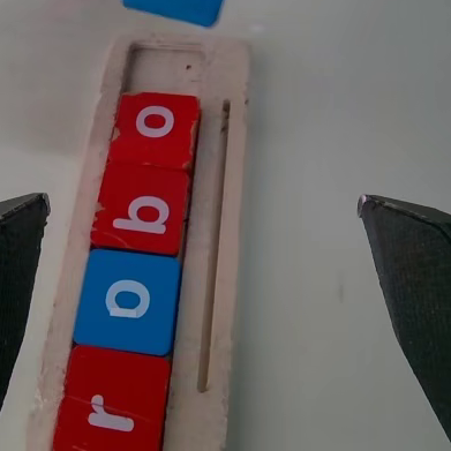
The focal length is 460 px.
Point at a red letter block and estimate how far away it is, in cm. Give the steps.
Position in the image: (155, 134)
Endpoints: (115, 124), (194, 134)
Apparent size = sqrt((194 - 115)**2 + (134 - 124)**2) = 80 px
True size ~ 3.0 cm
Distance from the camera = focal length * true size / apparent size = 460 * 3.0 / 80 = 17.2 cm
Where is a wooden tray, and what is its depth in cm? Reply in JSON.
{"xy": [203, 67], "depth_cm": 19.1}
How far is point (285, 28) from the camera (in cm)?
19.8
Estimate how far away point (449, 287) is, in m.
0.071
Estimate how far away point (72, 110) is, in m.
0.189
